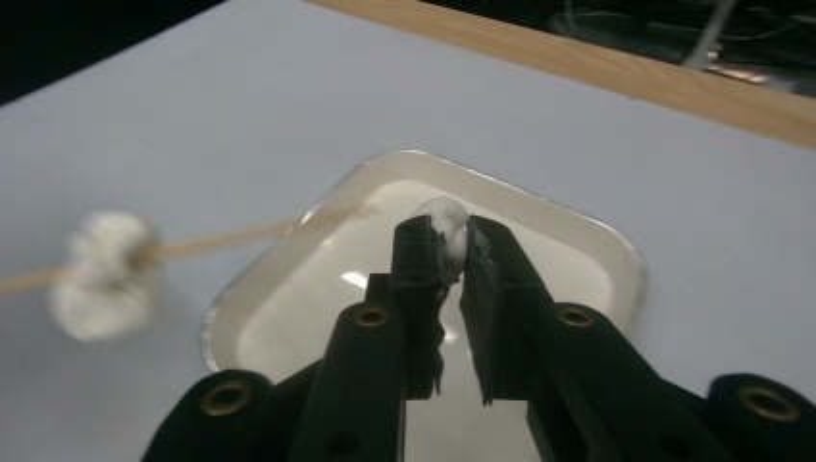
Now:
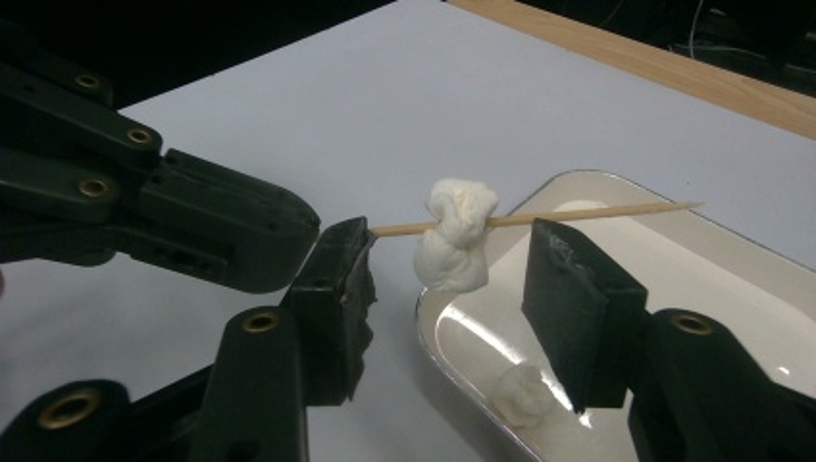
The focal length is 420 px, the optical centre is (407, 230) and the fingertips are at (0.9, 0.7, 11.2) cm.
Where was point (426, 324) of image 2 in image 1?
[218, 332]
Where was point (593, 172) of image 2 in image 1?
[404, 151]
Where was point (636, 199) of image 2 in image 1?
[445, 173]
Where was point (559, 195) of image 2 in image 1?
[372, 179]
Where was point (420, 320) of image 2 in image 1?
[208, 329]
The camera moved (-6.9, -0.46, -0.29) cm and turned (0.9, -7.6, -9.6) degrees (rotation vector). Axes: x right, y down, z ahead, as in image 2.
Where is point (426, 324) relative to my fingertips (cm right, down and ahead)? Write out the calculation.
In image 1: (218, 332)
Lens distortion: small
Corrected for the turn = (218, 332) rotated by (-0.9, 7.6, 9.6) degrees = (267, 307)
Shift in x = 267 − 426 = -159 px
Pixels from centre = 267 − 407 = -140 px
Depth = (focal length × move right − pixels from centre × move ahead) / shift = (420 × (-6.9) − (-140) × (-0.29)) / (-159) = (-2898 − 40.6) / (-159) = -2938.6 / (-159) = 18.5 cm
Right of the camera = (x − centre x) × depth / focal length = (426 − 407) × 18.5 / 420 = 0.8 cm
Down from the camera = (y − centre y) × depth / focal length = (324 − 230) × 18.5 / 420 = 4.1 cm
Offset = (right, down, depth) − fingertips = (0.8, 4.1, 18.5) − (0.9, 0.7, 11.2) = (-0.1, 3.4, 7.3) cm
Between the fingers? no
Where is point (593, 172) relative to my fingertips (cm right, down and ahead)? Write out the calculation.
In image 1: (404, 151)
Lens distortion: small
Corrected for the turn = (404, 151) rotated by (-0.9, 7.6, 9.6) degrees = (472, 162)
Shift in x = 472 − 593 = -121 px
Pixels from centre = 472 − 407 = 65 px
Depth = (focal length × move right − pixels from centre × move ahead) / shift = (420 × (-6.9) − 65 × (-0.29)) / (-121) = (-2898 − (-18.85)) / (-121) = -2879.15 / (-121) = 23.8 cm
Right of the camera = (x − centre x) × depth / focal length = (593 − 407) × 23.8 / 420 = 10.5 cm
Down from the camera = (y − centre y) × depth / focal length = (172 − 230) × 23.8 / 420 = -3.3 cm
Offset = (right, down, depth) − fingertips = (10.5, -3.3, 23.8) − (0.9, 0.7, 11.2) = (9.6, -4.0, 12.6) cm
Between the fingers? no
